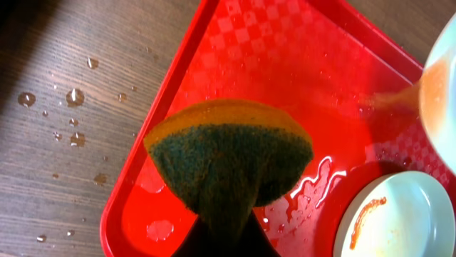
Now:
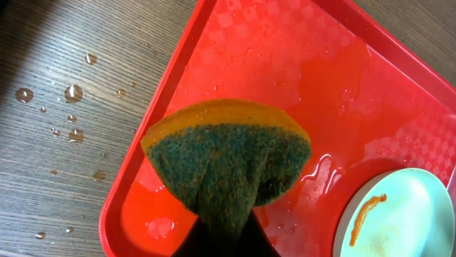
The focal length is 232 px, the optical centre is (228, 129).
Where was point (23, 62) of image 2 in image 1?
[26, 67]
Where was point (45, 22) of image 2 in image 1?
[48, 27]
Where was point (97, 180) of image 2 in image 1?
[98, 183]
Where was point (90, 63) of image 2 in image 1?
[92, 67]
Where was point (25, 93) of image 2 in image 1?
[27, 98]
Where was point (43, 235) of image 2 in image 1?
[44, 239]
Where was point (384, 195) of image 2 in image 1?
[384, 198]
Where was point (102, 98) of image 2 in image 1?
[104, 102]
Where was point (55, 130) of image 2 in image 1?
[56, 134]
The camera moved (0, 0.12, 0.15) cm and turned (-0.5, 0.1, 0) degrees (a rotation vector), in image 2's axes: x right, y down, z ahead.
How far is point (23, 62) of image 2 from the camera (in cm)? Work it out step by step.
Same point in image 1: (26, 67)
Lens distortion: small
Corrected for the turn = (26, 67) rotated by (0.5, -0.1, 0) degrees = (25, 65)
Parallax in y = 65 - 62 = 3 px, too small to triangulate
Estimated depth: about 15.9 cm
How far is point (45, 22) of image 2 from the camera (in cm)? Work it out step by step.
Same point in image 1: (48, 27)
Lens distortion: small
Corrected for the turn = (48, 27) rotated by (0.5, -0.1, 0) degrees = (47, 24)
Parallax in x = 47 - 45 = 2 px, too small to triangulate
Estimated depth: about 16.1 cm
